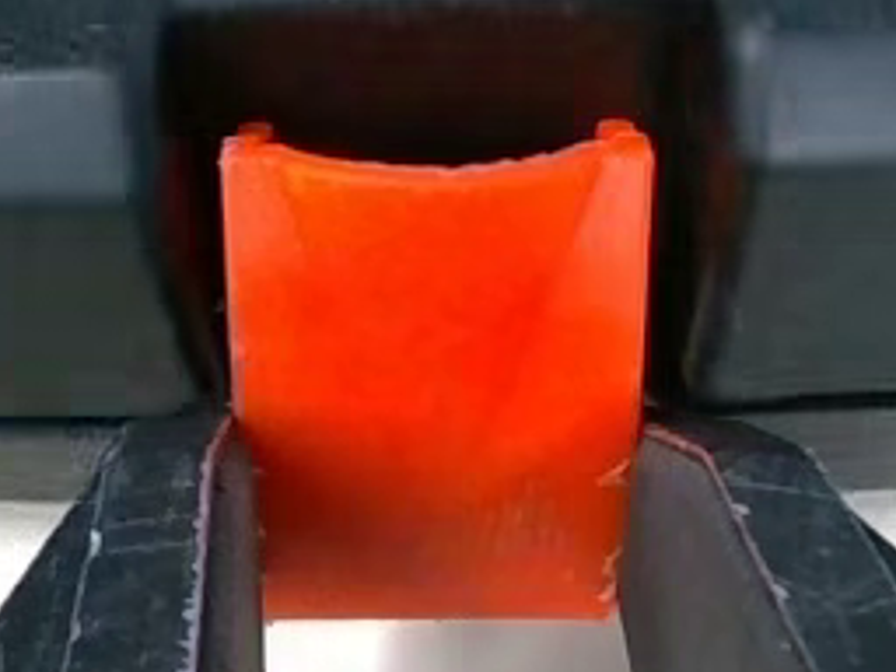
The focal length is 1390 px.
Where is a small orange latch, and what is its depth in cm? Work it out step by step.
Position in the image: (432, 320)
Opposite edges: (234, 373), (640, 369)
Span in the image = √((640 - 234)² + (373 - 369)²) = 406 px
Actual span ≈ 2.9 cm
Distance = focal length × actual span / span in the image = 1390 × 2.9 / 406 = 9.9 cm
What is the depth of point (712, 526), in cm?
8.8
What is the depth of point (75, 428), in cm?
10.8
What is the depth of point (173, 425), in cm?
10.2
